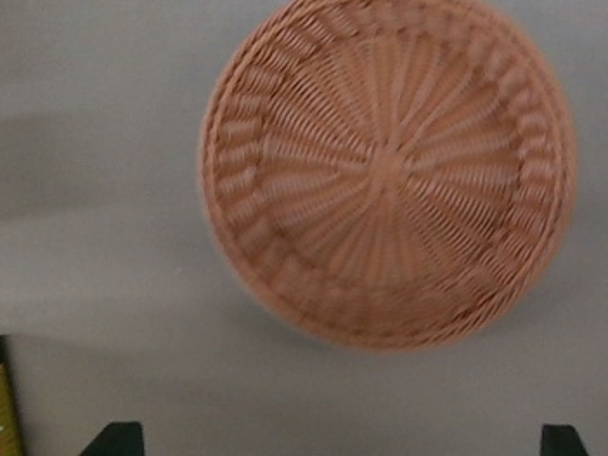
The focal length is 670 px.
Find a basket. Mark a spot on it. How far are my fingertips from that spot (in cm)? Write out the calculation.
Where the fingertips would meet: pixel (348, 434), depth ≈ 16.3 cm
Basket: pixel (388, 162), depth ≈ 56.2 cm
Ahead = object depth - fingertip depth = 56.2 - 16.3 = 39.9 cm
Right of the fingertips ≈ 0.5 cm
Down from the fingertips ≈ -10.0 cm
Total distance = sqrt(ahead^2 + right^2 + down^2) = sqrt(39.9^2 + 0.5^2 + (-10.0)^2) = 41.1 cm
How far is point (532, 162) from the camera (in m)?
0.541
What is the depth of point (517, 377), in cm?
61.2
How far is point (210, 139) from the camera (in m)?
0.518
